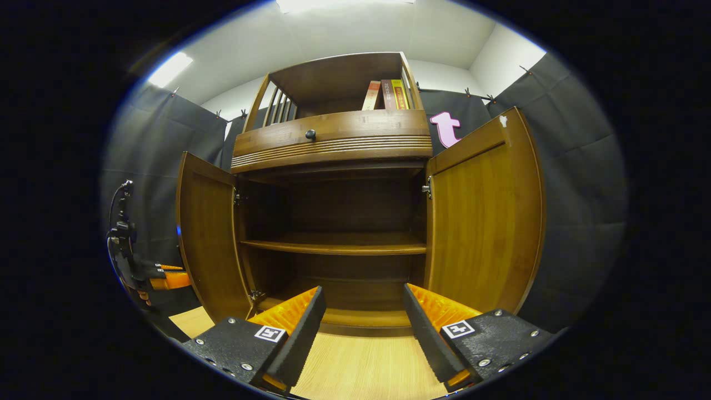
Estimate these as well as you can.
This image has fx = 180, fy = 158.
The spot at pixel (349, 206) vs the brown wooden cabinet near (333, 144), which is nearer the lens? Answer: The brown wooden cabinet near (333, 144)
Identify whichever of the spot at pixel (434, 189) and the spot at pixel (251, 201) lies farther from the camera. Answer: The spot at pixel (251, 201)
What is the depth value of the spot at pixel (246, 209)? Answer: Roughly 19.6 inches
what depth is the spot at pixel (382, 330) at Answer: Roughly 19.5 inches
The spot at pixel (424, 122): more than 20 inches from the lens or not? Write 1 for yes and 0 for no. Answer: 0
How much distance separates the camera from the spot at pixel (411, 86)? Answer: Roughly 16.2 inches
